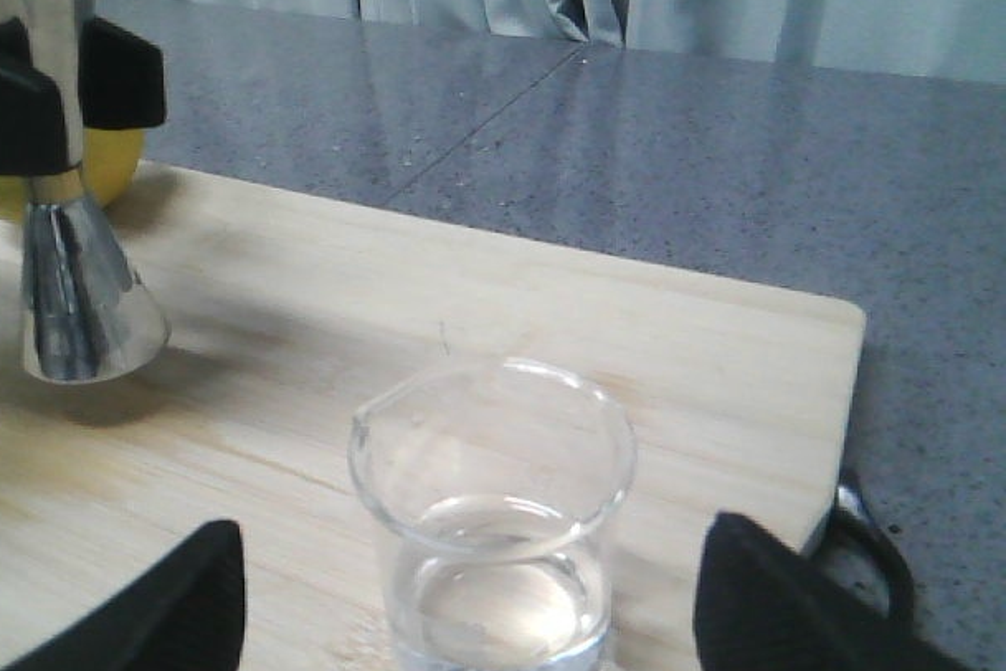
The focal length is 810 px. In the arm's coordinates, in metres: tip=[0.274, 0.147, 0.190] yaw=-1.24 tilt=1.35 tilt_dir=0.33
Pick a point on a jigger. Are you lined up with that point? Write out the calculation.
Jigger: at (93, 324)
Where the gripper would land if lowered vertically: below the picture
Error right in the picture ≈ -0.105 m
Error up in the picture ≈ 0.113 m
Picture right, in the arm's axes = (cos(yaw), sin(yaw)) = (cos(-1.24), sin(-1.24)) = (0.325, -0.946)
Picture up, in the arm's axes = (-sin(yaw), cos(yaw)) = (0.946, 0.325)
Move = error right * picture right + error up * picture up = -0.105 * (0.325, -0.946) + 0.113 * (0.946, 0.325) = (0.073, 0.136) m
Target = tip + move = (0.274, 0.147) + (0.073, 0.136) = (0.347, 0.283) m
Distance to move = sqrt(0.073^2 + 0.136^2) = 0.154 m
Lined up (within 0.02 m)? 0.154 >= 0.02, so no
